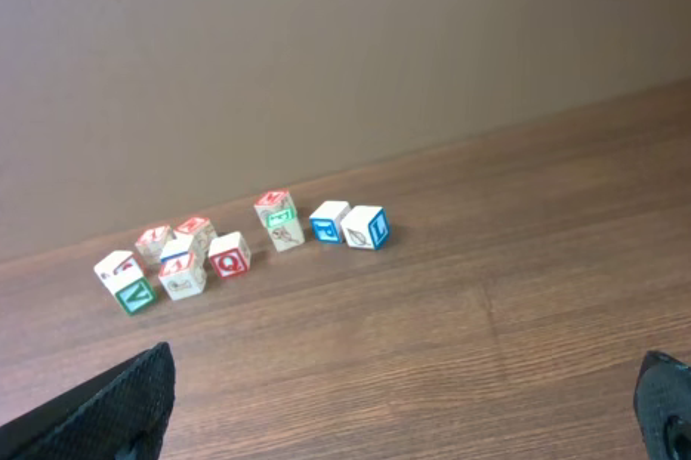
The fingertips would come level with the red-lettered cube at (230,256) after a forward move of 0.324m.
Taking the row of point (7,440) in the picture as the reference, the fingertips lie above it.
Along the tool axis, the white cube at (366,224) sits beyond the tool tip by 0.315m.
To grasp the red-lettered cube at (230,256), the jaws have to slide left.
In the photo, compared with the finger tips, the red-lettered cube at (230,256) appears higher.
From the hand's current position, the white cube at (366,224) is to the left.
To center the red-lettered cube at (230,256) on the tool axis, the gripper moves 0.171m to the left and 0.172m down.
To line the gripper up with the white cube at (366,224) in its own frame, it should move 0.038m to the left and 0.131m down.
